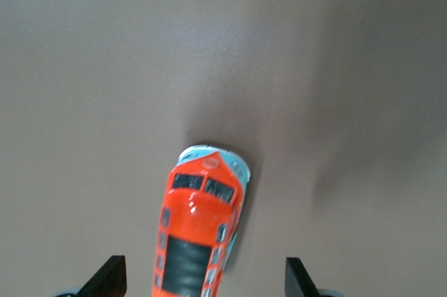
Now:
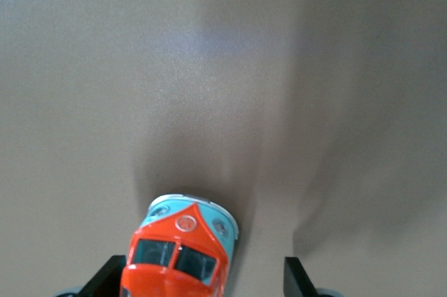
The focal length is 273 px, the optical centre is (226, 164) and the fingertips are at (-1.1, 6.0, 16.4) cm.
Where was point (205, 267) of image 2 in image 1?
[226, 193]
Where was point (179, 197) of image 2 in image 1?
[205, 147]
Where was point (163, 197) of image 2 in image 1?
[192, 147]
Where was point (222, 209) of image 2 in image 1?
[237, 157]
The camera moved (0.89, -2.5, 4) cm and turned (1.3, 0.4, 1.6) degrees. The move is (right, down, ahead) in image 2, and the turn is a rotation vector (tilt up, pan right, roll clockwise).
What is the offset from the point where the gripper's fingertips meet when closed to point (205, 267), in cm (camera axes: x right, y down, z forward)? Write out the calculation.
In image 1: (226, 193)
Lens distortion: small
Corrected for the turn = (226, 193) rotated by (-1.3, -0.4, -1.6) degrees = (225, 199)
Parallax in y = 199 − 267 = -68 px
Pixels from centre = 199 − 164 = 35 px
Depth = (focal length × move down − pixels from centre × move ahead) / parallax = (273 × (-2.5) − 35 × 4) / (-68) = (-682.5 − 140) / (-68) = -822.5 / (-68) = 12.1 cm
Right of the camera = (x − centre x) × depth / focal length = (205 − 226) × 12.1 / 273 = -0.9 cm
Down from the camera = (y − centre y) × depth / focal length = (267 − 164) × 12.1 / 273 = 4.6 cm
From the fingertips = (right, down, depth) − fingertips = (-0.9, 4.6, 12.1) − (-1.1, 6.0, 16.4) = (0.2, -1.4, -4.3) cm
Between the fingers? no
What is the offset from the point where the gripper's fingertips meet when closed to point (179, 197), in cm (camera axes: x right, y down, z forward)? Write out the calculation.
In image 1: (205, 147)
Lens distortion: small
Corrected for the turn = (205, 147) rotated by (-1.3, -0.4, -1.6) degrees = (203, 154)
Parallax in y = 154 − 197 = -43 px
Pixels from centre = 154 − 164 = -10 px
Depth = (focal length × move down − pixels from centre × move ahead) / parallax = (273 × (-2.5) − (-10) × 4) / (-43) = (-682.5 − (-40)) / (-43) = -642.5 / (-43) = 14.9 cm
Right of the camera = (x − centre x) × depth / focal length = (179 − 226) × 14.9 / 273 = -2.6 cm
Down from the camera = (y − centre y) × depth / focal length = (197 − 164) × 14.9 / 273 = 1.8 cm
From the fingertips = (right, down, depth) − fingertips = (-2.6, 1.8, 14.9) − (-1.1, 6.0, 16.4) = (-1.5, -4.2, -1.5) cm
Between the fingers? no
